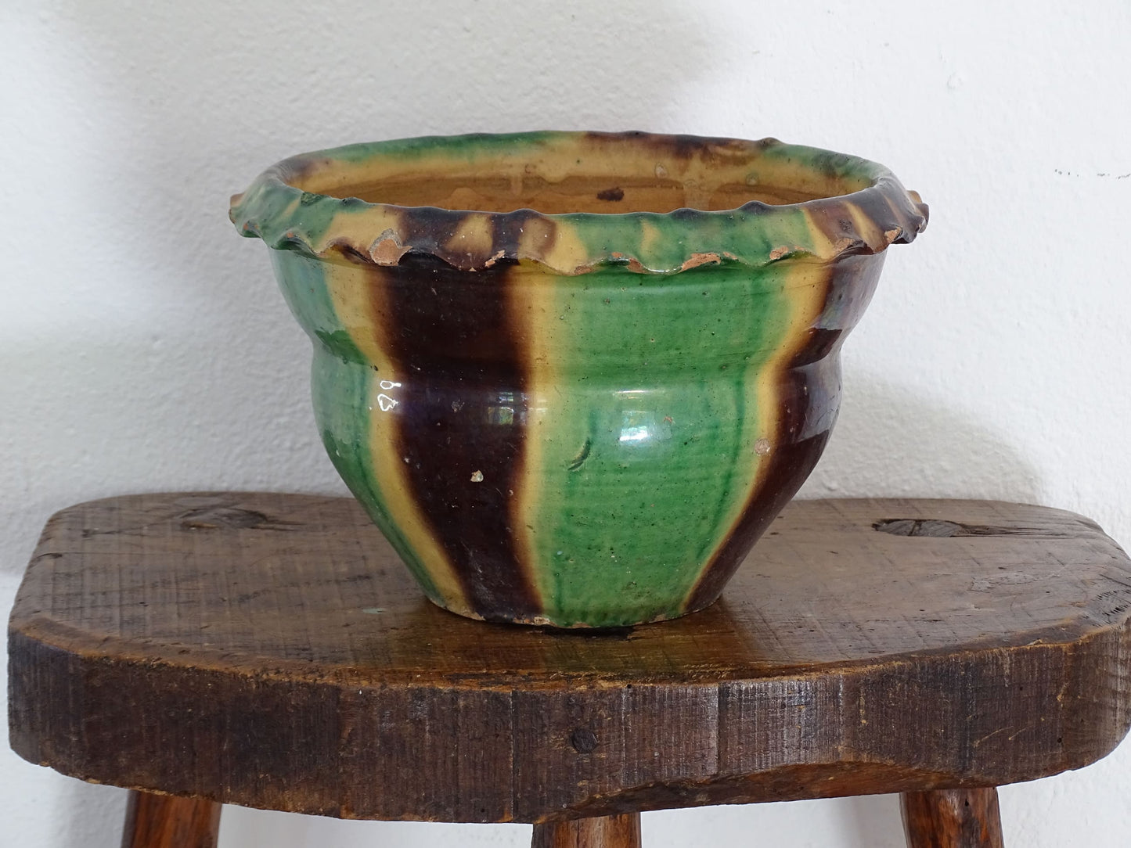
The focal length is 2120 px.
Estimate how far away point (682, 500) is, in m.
0.762
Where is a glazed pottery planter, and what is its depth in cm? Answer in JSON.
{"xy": [577, 353], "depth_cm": 73.4}
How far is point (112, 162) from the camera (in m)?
0.933
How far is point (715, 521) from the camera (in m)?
0.774
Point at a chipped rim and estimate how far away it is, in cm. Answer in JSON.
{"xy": [581, 233], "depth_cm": 70.1}
